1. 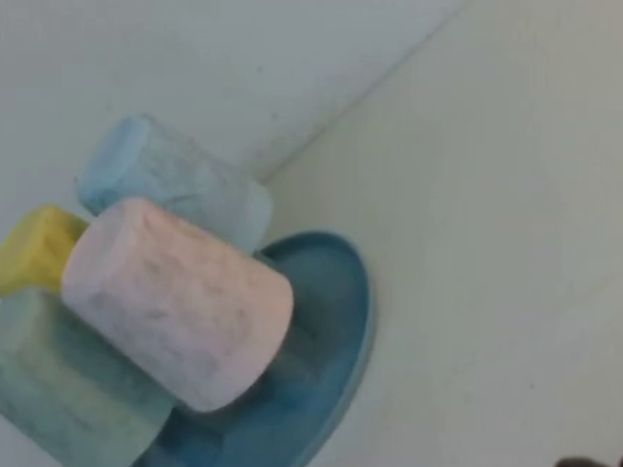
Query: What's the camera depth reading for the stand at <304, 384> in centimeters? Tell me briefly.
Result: Close to 44.7 cm.
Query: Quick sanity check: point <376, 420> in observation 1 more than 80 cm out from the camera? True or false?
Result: False.
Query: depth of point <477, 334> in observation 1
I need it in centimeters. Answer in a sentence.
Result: It's about 39.4 cm away.
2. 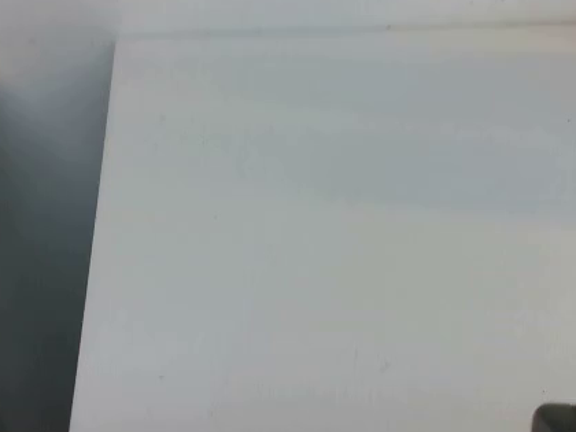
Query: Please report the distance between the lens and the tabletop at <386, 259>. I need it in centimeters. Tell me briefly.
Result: Roughly 36.5 cm.
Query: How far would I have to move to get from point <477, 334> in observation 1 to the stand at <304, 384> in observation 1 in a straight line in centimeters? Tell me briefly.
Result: Approximately 10.1 cm.
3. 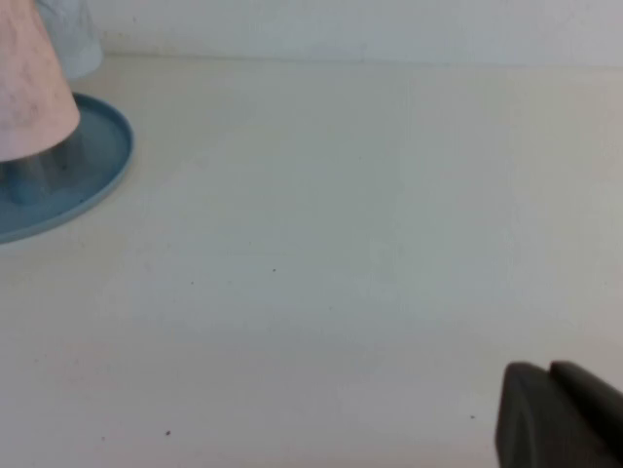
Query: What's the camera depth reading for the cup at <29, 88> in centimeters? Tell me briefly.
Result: 31.6 cm or so.
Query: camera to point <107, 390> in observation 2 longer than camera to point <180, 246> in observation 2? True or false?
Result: False.
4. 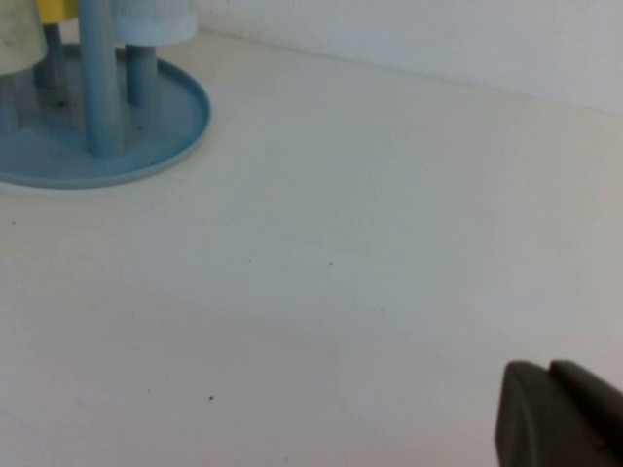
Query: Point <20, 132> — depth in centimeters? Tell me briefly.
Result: 40.1 cm.
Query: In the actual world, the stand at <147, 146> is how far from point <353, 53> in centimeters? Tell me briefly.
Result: Roughly 25.4 cm in a straight line.
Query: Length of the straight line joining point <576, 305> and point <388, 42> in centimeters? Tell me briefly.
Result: About 32.0 cm apart.
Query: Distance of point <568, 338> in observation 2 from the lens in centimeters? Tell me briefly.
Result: 32.9 cm from the camera.
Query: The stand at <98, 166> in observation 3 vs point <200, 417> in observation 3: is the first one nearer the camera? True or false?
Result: False.
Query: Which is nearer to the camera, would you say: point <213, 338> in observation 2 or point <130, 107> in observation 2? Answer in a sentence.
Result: That would be point <213, 338> in observation 2.
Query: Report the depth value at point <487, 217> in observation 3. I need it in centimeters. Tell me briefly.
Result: Estimated at 39.5 cm.
